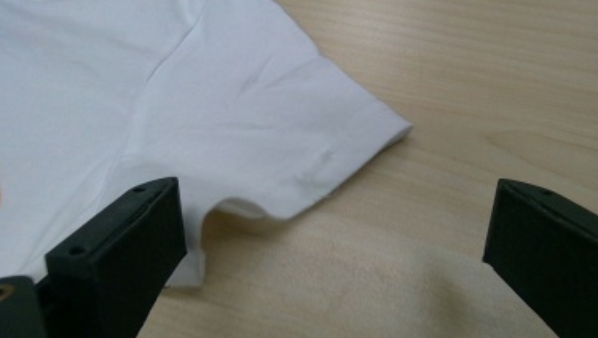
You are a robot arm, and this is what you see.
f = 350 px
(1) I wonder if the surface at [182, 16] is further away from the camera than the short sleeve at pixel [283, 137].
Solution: Yes
